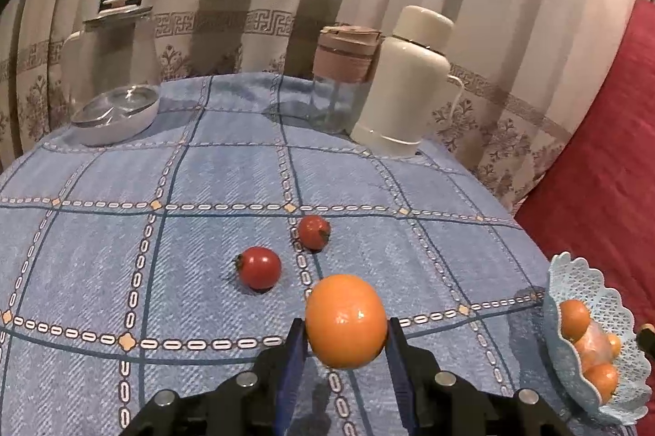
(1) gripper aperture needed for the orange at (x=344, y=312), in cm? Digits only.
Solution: 3.3
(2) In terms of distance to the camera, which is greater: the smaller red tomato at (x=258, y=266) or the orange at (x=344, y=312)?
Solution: smaller red tomato
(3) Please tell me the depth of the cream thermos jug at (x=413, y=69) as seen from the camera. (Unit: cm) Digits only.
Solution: 32.6
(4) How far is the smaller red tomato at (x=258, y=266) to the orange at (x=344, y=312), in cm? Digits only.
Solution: 8.8
